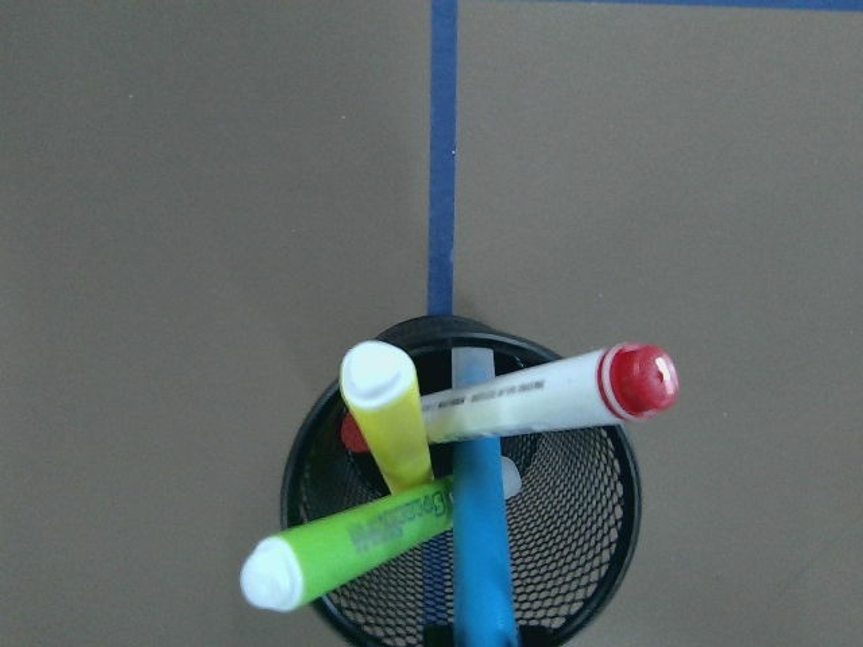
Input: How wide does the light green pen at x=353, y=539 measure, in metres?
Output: ~0.014 m
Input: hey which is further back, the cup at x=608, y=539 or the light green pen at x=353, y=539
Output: The cup
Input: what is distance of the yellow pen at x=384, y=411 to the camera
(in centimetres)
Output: ~13.0 cm
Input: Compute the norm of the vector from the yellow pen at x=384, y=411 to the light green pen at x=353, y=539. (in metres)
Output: ~0.033 m
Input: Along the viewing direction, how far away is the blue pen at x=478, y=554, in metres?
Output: ~0.155 m
